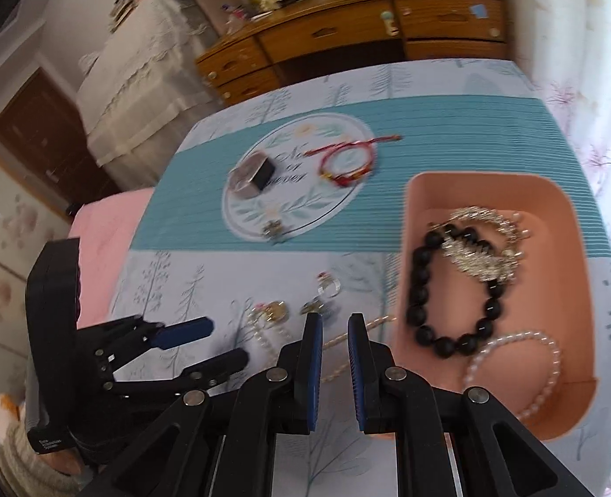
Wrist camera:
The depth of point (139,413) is 10.6 centimeters.
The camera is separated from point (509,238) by 16.3 centimeters.
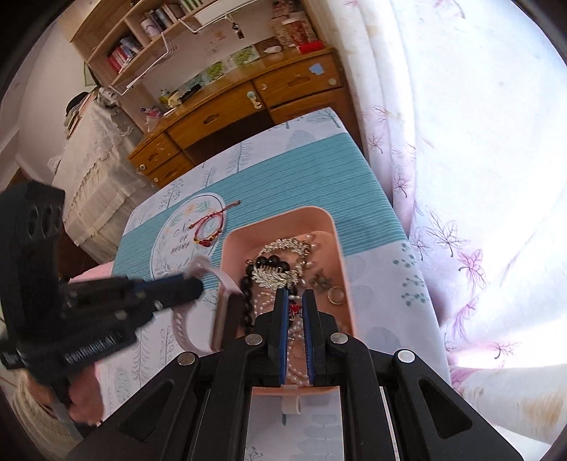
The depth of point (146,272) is 37.4 centimeters.
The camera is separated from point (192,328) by 26.2 centimeters.
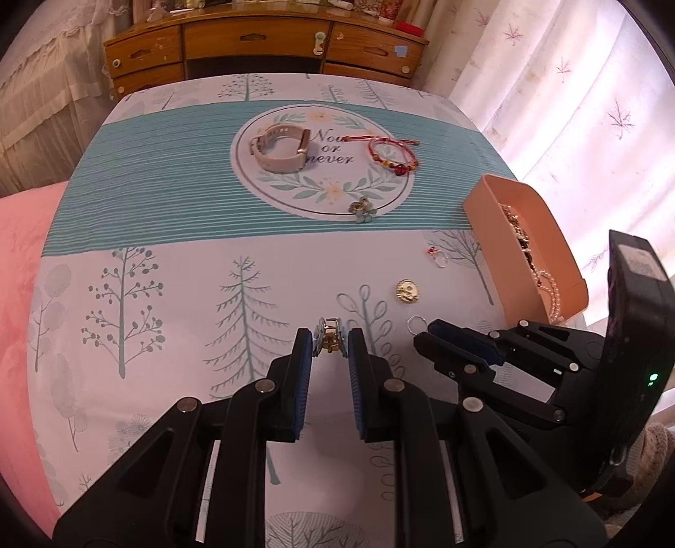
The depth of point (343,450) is 13.9 centimeters.
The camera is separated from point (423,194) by 26.4 centimeters.
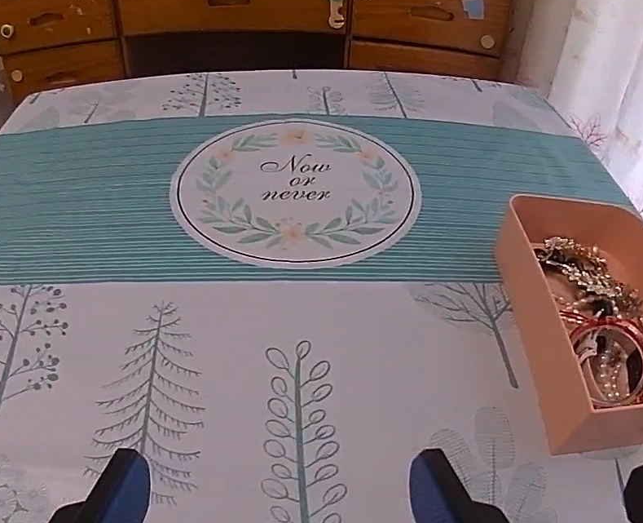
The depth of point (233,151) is 44.6 centimeters.
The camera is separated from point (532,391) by 28.2 centimeters.
